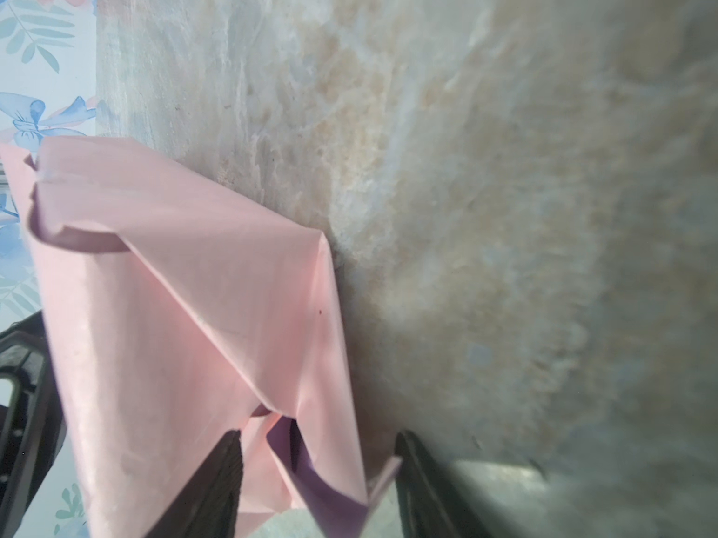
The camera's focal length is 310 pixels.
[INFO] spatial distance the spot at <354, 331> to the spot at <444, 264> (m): 0.041
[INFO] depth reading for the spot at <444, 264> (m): 0.082
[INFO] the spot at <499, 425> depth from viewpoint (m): 0.078
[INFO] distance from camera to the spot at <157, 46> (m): 0.208
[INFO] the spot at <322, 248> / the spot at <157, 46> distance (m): 0.220
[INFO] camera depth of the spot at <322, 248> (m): 0.106
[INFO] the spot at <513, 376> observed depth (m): 0.074
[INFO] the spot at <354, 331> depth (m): 0.108
